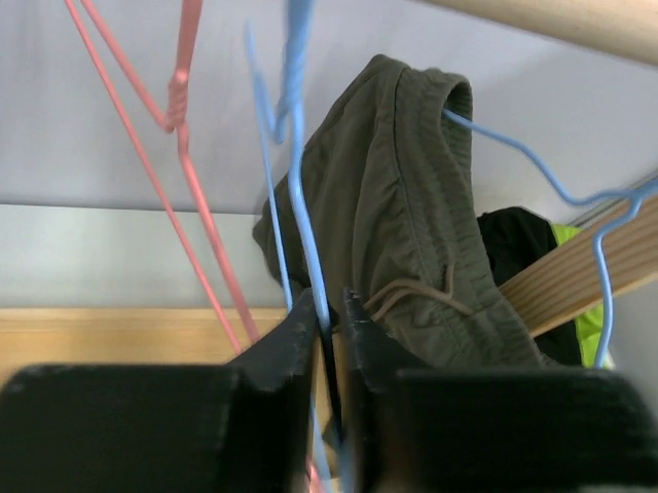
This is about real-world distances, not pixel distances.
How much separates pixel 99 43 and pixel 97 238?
0.301 metres

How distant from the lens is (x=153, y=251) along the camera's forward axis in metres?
0.613

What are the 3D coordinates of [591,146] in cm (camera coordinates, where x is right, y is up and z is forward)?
(43.2, 16.8, 66.5)

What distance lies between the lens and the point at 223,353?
1.855ft

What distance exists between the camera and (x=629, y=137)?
0.656 m

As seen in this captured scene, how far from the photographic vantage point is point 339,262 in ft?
1.330

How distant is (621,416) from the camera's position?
32 millimetres

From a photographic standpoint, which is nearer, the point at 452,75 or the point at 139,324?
the point at 452,75

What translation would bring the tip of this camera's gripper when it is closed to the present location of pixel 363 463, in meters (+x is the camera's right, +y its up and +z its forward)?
(0.007, -0.016, -0.087)

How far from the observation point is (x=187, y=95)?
0.461 meters

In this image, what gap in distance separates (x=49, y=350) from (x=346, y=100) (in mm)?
474

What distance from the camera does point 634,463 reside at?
0.030 meters

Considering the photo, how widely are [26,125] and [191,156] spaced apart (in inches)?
7.50

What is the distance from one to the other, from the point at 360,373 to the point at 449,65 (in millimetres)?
482

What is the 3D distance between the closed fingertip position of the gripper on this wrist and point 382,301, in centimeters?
20.1

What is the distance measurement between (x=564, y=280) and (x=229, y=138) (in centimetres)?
42.6

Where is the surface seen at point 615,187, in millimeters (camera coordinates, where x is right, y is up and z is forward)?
(574, 121, 810)

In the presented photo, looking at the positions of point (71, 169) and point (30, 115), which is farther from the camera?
point (71, 169)

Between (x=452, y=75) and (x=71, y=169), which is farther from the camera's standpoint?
(x=71, y=169)

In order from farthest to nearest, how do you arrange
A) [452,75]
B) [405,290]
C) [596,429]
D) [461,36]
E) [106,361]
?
[106,361] > [461,36] > [405,290] > [452,75] > [596,429]

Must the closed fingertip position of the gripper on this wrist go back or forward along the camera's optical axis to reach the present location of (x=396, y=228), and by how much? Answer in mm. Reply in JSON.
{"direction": "forward", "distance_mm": 169}

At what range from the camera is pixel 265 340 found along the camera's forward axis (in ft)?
0.310

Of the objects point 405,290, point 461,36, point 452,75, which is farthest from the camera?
point 461,36

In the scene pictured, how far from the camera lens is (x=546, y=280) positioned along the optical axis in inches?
11.92

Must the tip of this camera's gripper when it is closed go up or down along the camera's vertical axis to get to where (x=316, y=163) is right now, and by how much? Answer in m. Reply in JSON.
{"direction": "up", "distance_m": 0.105}

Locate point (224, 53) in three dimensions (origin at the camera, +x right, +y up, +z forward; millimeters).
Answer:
(-114, 203, 420)
